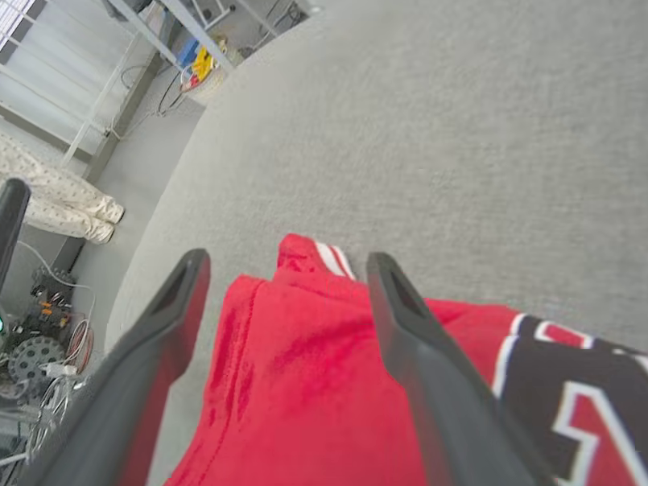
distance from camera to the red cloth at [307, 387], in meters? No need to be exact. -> 0.18 meters
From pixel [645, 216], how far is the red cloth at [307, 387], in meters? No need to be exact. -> 0.15 meters
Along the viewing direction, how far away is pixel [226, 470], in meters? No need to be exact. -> 0.19 meters
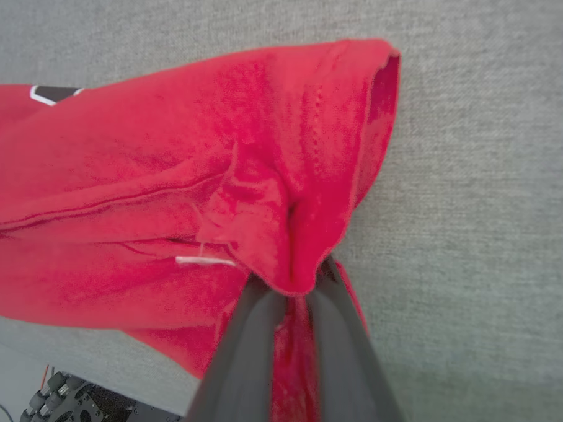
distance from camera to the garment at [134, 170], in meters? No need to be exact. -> 0.13 meters
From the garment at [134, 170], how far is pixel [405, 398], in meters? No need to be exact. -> 0.13 meters
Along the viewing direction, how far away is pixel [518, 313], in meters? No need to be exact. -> 0.09 meters
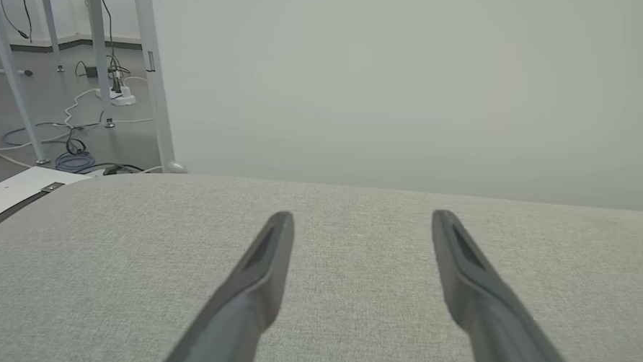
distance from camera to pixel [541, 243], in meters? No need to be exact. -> 0.36 meters
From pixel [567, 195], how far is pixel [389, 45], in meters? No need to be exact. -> 0.48 meters
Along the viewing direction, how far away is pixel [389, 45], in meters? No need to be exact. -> 0.59 meters
